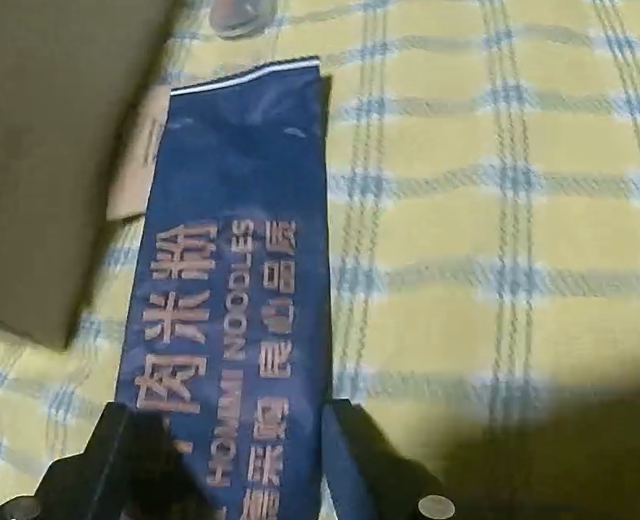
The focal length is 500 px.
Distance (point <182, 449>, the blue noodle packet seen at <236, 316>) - 37 millimeters
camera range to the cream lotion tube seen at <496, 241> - not found
